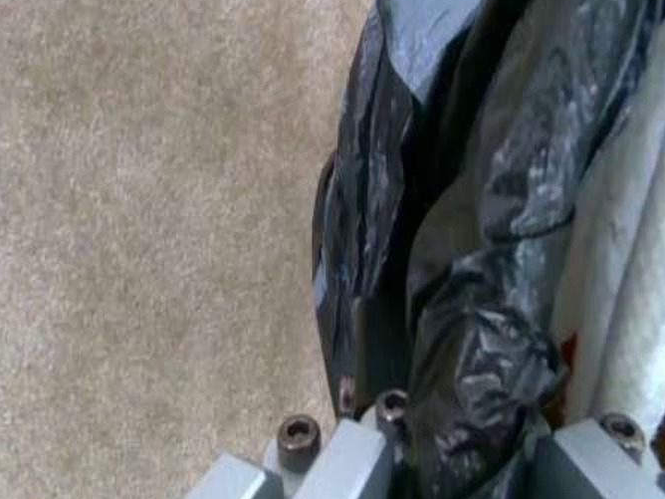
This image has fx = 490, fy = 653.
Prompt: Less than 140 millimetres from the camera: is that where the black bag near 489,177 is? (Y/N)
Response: Y

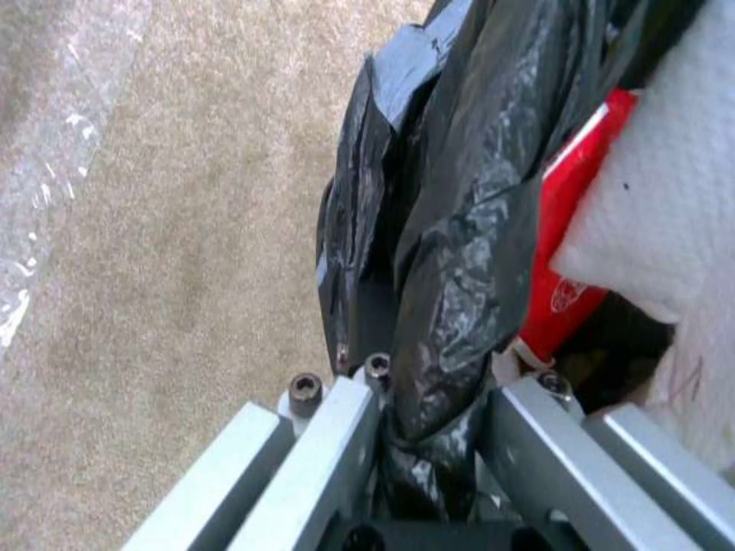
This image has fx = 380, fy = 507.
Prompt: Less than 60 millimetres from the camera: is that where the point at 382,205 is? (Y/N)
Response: N

